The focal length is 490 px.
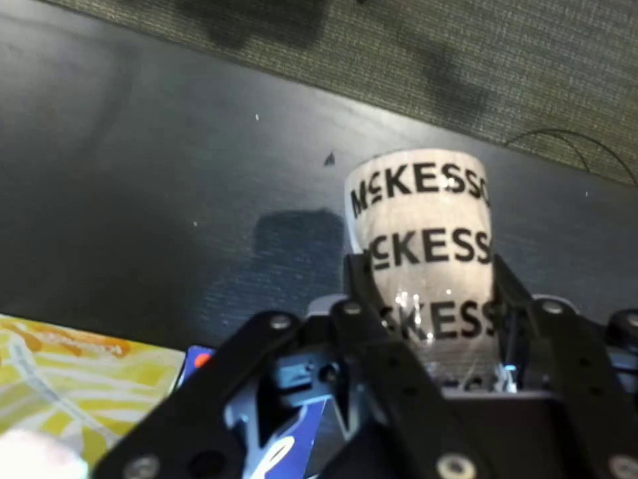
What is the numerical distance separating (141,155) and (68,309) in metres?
0.106

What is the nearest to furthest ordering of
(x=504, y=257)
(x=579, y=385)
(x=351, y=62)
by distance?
(x=579, y=385) → (x=504, y=257) → (x=351, y=62)

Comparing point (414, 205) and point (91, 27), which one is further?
point (91, 27)

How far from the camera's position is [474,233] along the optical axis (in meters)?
0.148

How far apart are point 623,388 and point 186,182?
0.262 metres

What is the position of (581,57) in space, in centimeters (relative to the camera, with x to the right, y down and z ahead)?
(57.6, -39.9, 105.4)

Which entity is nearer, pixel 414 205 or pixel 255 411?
pixel 255 411

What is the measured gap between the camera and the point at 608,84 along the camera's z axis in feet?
3.500

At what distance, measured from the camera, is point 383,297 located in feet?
0.471

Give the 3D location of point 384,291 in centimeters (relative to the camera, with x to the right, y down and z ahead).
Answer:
(1.9, 1.6, 14.4)

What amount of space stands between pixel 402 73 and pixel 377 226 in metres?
0.953

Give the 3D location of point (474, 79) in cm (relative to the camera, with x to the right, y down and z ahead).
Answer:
(33.4, -34.5, 104.1)

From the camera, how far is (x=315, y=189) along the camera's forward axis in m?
0.310

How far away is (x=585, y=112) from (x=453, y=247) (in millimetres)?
1119

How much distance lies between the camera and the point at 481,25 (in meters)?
1.027

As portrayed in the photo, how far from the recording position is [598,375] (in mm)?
92

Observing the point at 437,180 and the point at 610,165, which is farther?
the point at 610,165

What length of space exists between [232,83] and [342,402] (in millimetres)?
229

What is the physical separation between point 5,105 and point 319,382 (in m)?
0.270

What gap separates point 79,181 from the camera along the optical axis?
29.7 centimetres

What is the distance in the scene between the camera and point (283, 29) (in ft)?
3.256

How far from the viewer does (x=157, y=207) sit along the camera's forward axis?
0.996 feet

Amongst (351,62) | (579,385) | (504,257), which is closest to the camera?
(579,385)
